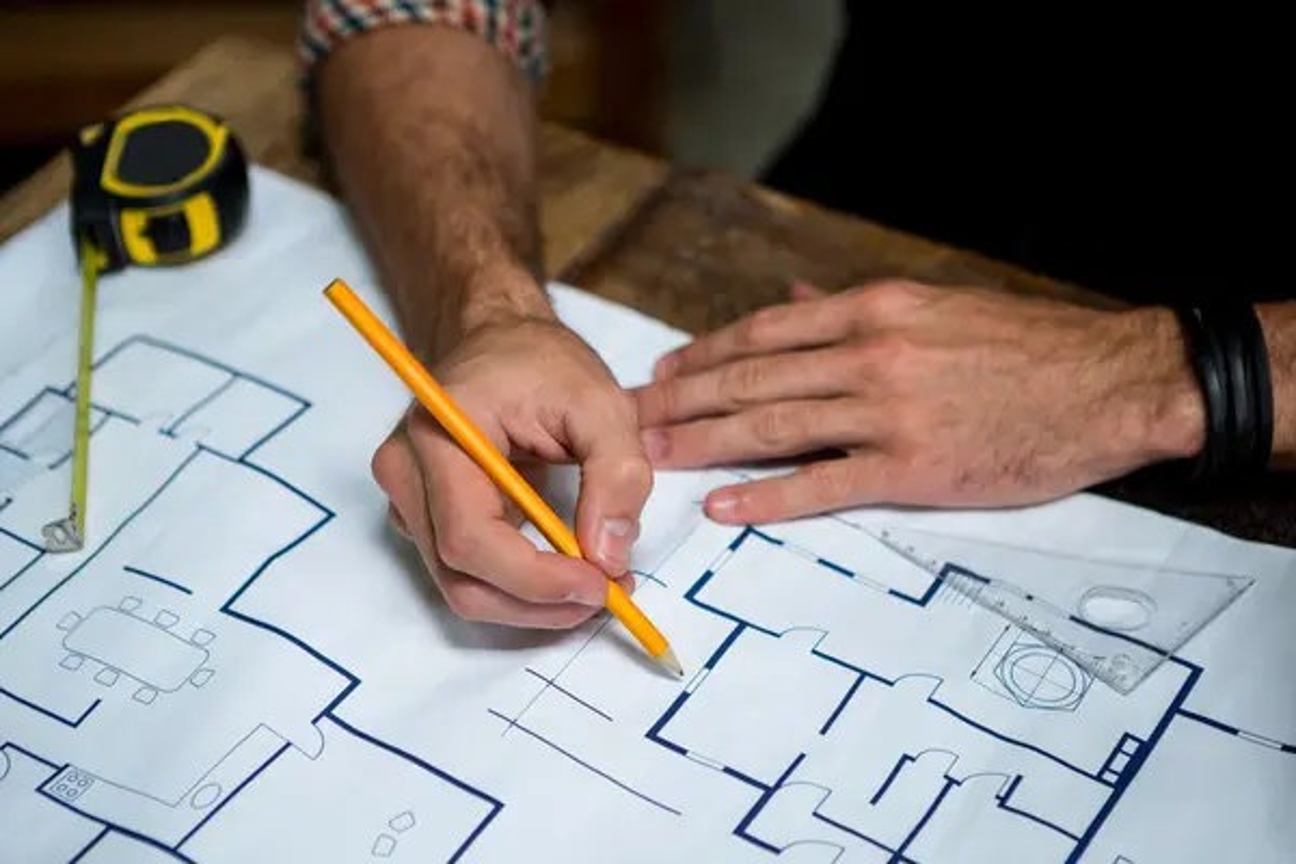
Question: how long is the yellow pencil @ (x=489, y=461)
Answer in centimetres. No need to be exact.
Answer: 17

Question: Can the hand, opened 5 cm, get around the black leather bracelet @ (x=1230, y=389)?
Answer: Yes.

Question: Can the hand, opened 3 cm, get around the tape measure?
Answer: No.

